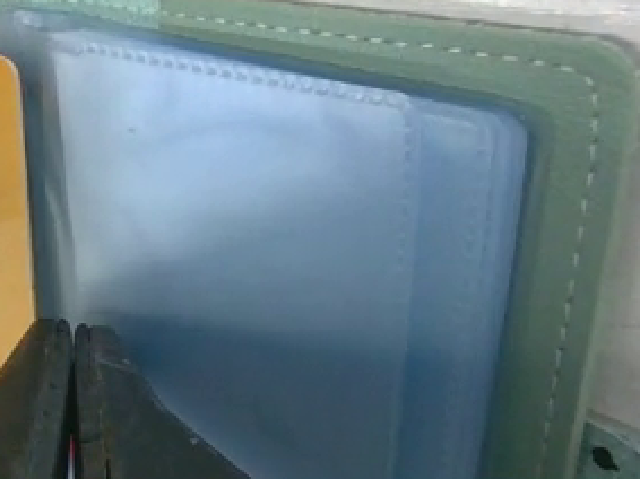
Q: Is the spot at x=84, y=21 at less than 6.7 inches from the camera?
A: yes
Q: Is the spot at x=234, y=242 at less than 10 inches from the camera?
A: yes
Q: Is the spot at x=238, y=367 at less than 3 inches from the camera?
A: no
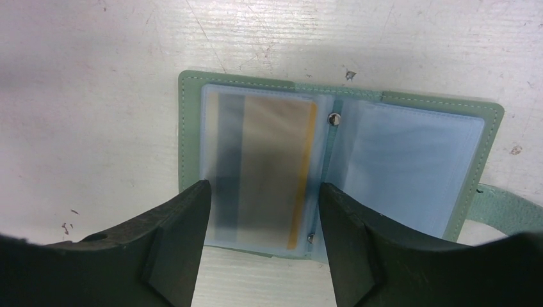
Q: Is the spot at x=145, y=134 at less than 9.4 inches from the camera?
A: yes
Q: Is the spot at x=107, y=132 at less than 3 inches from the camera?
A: no
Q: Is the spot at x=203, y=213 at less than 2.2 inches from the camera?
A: no
